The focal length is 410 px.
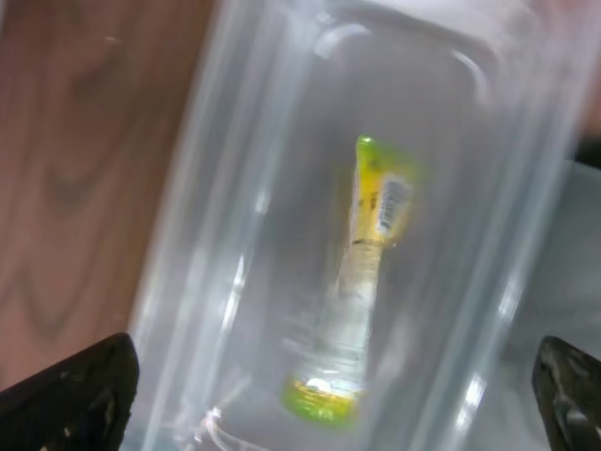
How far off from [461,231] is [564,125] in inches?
3.30

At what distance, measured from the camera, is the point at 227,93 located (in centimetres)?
25.9

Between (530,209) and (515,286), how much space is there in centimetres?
4.6

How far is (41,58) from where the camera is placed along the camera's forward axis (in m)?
0.28

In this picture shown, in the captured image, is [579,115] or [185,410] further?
[185,410]

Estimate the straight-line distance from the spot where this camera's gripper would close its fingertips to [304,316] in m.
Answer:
0.16

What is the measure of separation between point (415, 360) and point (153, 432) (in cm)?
18.3

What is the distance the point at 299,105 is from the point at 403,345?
0.16 metres

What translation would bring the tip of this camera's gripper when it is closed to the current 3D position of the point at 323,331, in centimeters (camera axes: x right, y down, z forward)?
(0.8, 3.0, 15.4)

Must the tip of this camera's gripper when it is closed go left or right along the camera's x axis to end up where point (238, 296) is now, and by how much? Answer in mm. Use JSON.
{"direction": "left", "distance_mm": 46}

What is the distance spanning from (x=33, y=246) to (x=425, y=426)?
0.941 feet

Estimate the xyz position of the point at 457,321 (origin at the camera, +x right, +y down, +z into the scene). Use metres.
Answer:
(0.096, 0.058, 0.240)

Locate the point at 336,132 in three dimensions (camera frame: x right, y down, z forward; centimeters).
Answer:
(2.2, -5.7, 24.7)

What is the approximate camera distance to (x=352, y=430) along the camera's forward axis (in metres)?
0.26

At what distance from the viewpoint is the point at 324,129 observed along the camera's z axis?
24.8cm

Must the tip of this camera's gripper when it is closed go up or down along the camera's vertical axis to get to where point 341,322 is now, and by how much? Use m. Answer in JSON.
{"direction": "down", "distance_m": 0.023}

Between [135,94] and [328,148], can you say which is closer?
[328,148]

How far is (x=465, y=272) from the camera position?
238 mm

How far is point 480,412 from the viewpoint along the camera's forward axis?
9.48 inches

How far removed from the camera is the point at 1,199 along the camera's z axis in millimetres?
293

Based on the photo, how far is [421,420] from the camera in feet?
0.81

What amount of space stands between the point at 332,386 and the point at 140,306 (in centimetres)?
13.8

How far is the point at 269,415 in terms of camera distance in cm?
26.5

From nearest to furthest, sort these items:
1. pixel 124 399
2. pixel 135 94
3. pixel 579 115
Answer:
pixel 124 399 < pixel 579 115 < pixel 135 94

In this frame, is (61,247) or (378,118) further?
(61,247)

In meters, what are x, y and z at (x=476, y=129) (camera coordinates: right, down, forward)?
(0.104, -0.056, 0.231)

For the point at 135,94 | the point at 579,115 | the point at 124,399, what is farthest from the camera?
the point at 135,94
